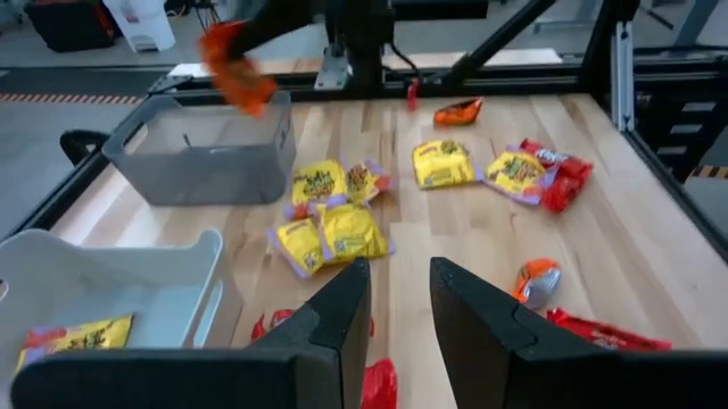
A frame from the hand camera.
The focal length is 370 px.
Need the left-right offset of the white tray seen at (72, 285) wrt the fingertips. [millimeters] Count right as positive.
-294

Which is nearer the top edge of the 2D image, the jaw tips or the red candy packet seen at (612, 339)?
the jaw tips

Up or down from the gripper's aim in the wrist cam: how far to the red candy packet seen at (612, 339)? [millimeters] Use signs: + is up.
-136

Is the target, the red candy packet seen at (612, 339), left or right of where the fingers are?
right

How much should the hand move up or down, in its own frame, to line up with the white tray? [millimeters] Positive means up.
-134

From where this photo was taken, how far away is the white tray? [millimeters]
349

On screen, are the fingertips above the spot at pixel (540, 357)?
yes

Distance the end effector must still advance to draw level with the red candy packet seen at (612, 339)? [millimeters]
134

